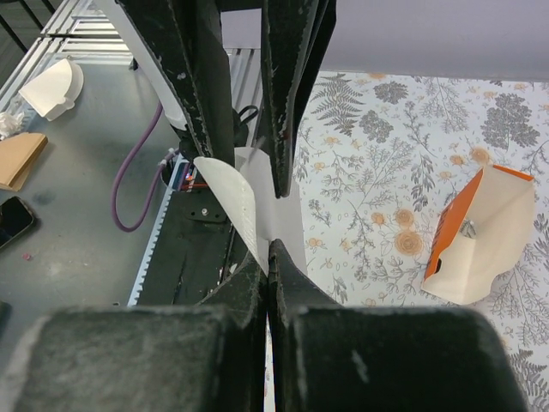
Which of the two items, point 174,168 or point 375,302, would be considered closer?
point 375,302

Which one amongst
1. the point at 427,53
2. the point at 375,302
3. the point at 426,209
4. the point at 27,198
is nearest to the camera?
the point at 375,302

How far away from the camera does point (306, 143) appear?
59.1 centimetres

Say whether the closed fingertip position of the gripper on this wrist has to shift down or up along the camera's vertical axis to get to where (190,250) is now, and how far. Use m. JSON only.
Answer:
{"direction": "down", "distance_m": 0.048}

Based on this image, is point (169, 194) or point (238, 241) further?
point (169, 194)

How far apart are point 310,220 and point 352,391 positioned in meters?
0.496

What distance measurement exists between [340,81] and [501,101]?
0.948 ft

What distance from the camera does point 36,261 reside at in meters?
0.530

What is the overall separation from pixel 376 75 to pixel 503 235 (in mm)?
388

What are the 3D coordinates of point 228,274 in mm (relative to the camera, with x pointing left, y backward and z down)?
(66, -500, 100)

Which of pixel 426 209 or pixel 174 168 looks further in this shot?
pixel 174 168

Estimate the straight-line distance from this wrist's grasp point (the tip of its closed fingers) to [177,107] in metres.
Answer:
0.313

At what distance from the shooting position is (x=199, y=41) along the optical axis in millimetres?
107

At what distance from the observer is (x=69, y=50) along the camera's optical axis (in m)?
0.771

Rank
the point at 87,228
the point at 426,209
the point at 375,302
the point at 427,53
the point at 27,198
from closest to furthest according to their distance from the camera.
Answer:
the point at 375,302 < the point at 426,209 < the point at 87,228 < the point at 27,198 < the point at 427,53

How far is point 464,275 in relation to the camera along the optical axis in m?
0.459

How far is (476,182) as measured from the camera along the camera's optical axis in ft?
1.284

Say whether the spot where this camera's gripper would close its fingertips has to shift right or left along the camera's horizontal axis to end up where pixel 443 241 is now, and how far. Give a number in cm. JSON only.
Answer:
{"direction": "right", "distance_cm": 21.6}

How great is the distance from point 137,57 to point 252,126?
0.270 meters

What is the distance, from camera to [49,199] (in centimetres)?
58.3

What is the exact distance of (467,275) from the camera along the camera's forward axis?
459 millimetres

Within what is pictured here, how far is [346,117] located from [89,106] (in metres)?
0.516

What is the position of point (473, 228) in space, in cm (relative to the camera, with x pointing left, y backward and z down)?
(-29.6, -49.2, 3.2)

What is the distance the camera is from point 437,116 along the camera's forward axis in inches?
23.32

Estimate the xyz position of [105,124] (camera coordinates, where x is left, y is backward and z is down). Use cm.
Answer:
(32.8, -65.6, -16.3)

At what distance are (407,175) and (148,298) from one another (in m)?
0.440

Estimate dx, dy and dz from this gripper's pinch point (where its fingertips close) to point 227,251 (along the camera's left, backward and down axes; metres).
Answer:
(0.067, -0.362, 0.050)
